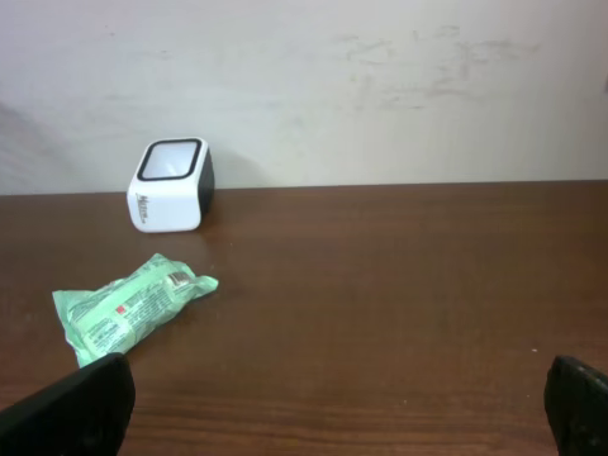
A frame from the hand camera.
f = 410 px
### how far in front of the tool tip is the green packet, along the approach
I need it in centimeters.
17.9

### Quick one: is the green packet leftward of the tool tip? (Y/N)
Y

